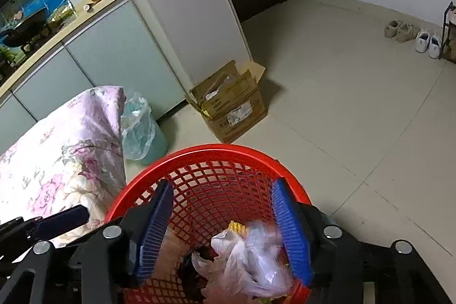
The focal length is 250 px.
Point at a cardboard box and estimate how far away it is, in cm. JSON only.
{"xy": [228, 100], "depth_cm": 103.4}
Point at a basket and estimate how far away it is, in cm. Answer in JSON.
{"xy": [221, 182], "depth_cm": 26.9}
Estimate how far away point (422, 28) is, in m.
1.118
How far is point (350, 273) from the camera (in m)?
0.056
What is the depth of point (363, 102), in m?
1.020
